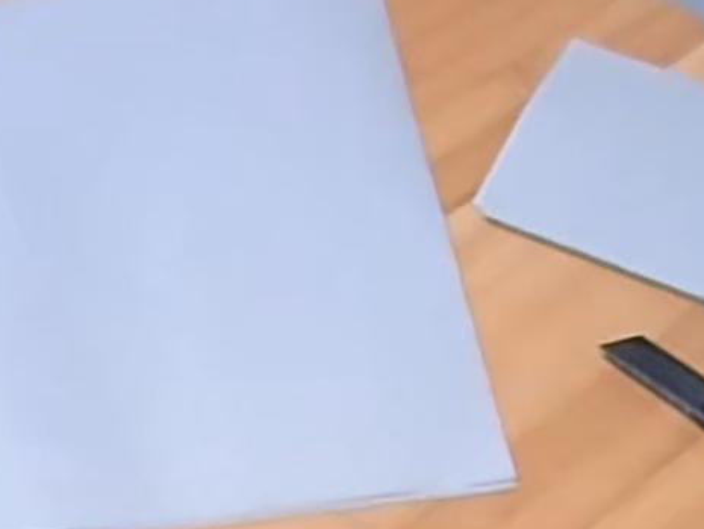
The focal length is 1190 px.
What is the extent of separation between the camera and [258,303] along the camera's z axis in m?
0.516

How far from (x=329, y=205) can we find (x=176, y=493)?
0.151 m

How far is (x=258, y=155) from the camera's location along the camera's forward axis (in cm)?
55.9

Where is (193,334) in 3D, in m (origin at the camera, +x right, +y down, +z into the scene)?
(-0.069, 0.030, 0.508)

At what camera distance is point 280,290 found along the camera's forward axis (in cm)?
52.0

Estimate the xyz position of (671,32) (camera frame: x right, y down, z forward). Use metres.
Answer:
(0.153, -0.111, 0.618)

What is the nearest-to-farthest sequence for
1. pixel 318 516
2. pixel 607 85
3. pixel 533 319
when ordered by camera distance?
1. pixel 318 516
2. pixel 533 319
3. pixel 607 85

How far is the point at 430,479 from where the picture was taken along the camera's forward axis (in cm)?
47.0

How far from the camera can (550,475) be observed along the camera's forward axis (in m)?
0.468

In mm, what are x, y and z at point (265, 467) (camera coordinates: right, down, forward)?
(-35, 82, 479)

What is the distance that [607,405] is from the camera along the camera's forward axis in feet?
1.596

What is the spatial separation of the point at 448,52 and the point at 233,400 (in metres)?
0.207

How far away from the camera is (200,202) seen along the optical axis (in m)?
0.543

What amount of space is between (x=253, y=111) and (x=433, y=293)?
0.427 feet

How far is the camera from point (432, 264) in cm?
52.3

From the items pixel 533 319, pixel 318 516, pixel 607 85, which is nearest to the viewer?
pixel 318 516

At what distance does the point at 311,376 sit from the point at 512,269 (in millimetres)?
98

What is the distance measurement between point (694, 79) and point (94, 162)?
11.10 inches

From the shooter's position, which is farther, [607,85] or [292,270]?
[607,85]

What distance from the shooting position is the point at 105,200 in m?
0.539

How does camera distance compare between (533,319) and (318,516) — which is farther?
(533,319)

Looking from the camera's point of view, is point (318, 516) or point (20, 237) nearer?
point (318, 516)

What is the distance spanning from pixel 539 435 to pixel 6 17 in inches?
13.09
